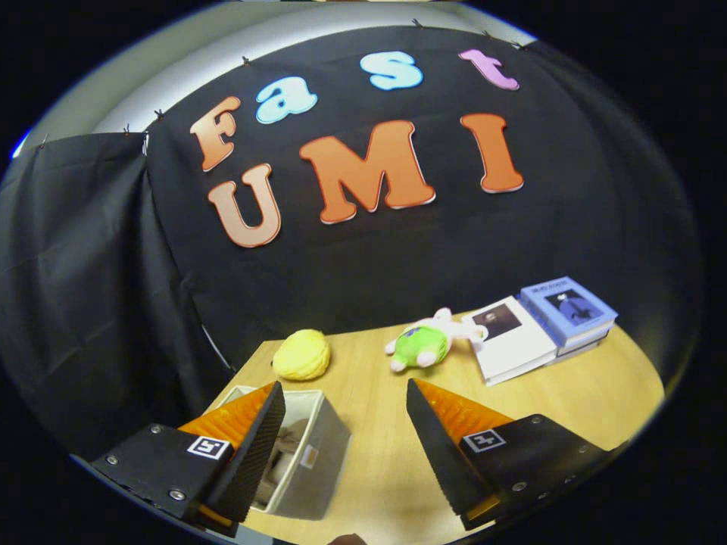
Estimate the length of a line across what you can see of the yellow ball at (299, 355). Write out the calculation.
Physical size ≈ 15.0 cm
Endpoints: (273, 355), (331, 355)
Size in pixels = 331 − 273 = 58 px
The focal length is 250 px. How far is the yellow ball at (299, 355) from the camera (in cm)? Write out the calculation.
Distance = focal length × physical size ÷ size in pixels = 250 × 15.0 ÷ 58 = 64.7 cm
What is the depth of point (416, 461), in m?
0.29
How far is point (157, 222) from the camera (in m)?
0.89
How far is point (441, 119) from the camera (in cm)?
55.1
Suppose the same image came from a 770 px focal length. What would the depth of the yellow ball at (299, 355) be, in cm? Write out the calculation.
Distance = focal length × physical size ÷ size in pixels = 770 × 15.0 ÷ 58 = 199.1 cm
